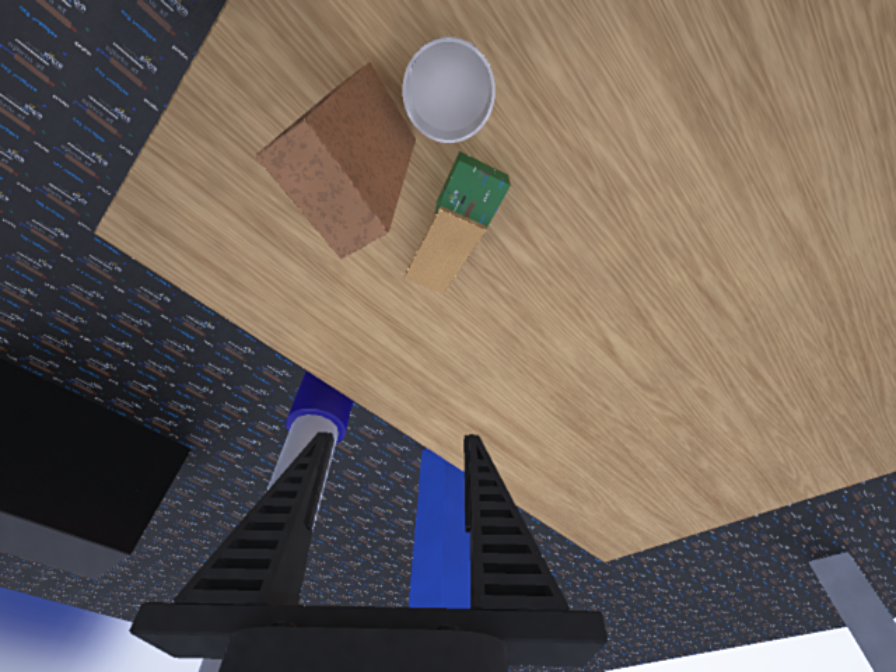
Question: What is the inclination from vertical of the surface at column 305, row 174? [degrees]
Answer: 90

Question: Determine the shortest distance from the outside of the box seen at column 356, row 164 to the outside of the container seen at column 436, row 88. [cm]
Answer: 1.1

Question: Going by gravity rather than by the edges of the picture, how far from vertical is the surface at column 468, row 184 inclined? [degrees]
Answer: 90

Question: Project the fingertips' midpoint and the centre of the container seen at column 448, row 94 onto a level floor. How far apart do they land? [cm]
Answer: 4.4

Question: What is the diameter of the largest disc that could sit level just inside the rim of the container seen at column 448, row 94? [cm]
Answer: 7.1

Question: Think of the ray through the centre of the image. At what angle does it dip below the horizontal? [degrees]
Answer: 50

